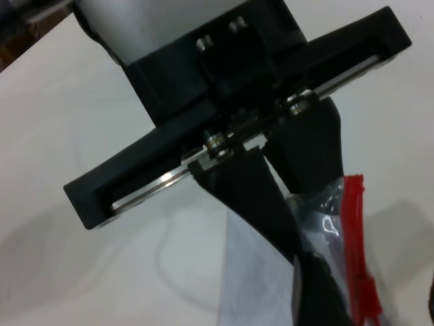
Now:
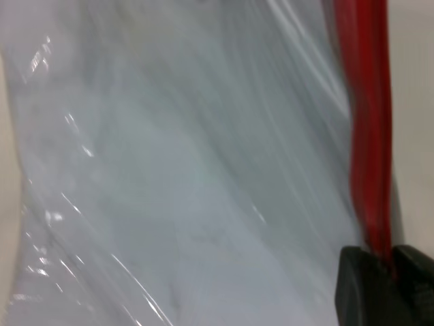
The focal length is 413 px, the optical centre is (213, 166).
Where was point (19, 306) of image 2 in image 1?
out of view
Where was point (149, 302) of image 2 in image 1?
out of view
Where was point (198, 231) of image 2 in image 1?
out of view
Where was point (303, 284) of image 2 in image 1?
out of view
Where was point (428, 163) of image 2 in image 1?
out of view
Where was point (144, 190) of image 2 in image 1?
out of view
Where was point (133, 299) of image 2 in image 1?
out of view
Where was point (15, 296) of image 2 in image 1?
out of view
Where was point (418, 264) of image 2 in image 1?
on the gripper
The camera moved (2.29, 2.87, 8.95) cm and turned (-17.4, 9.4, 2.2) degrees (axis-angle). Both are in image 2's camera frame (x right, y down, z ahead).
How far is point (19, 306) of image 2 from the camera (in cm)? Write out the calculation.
Match in image 1: out of view, so can't triangulate
Depth ≈ 24.7 cm
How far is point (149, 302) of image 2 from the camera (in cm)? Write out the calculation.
Match in image 1: out of view, so can't triangulate
Depth ≈ 22.9 cm
